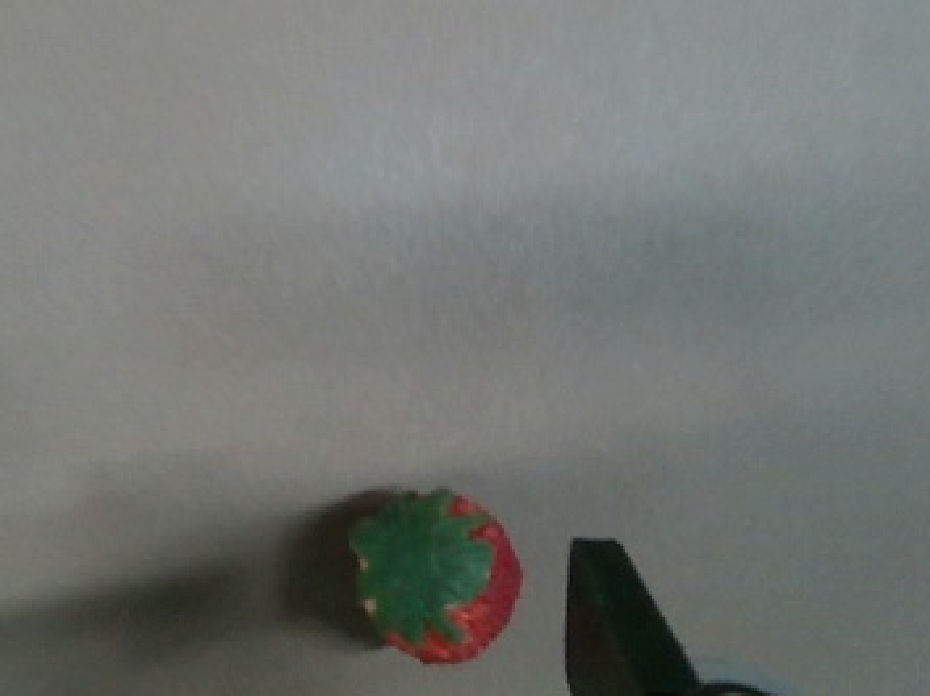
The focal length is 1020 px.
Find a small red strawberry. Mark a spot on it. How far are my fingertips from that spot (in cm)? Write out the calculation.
Where the fingertips would meet: at (270, 595), depth ≈ 16.4 cm
Small red strawberry: at (440, 579), depth ≈ 18.1 cm
Forward = object depth − fingertip depth = 18.1 − 16.4 = 1.7 cm
Right of the fingertips ≈ 2.9 cm
Down from the fingertips ≈ 0.4 cm
Distance = √(forward² + right² + down²) = √(1.7² + 2.9² + 0.4²) = 3.4 cm
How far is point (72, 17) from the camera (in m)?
0.202
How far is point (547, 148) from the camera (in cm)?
22.3
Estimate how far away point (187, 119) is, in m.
0.206
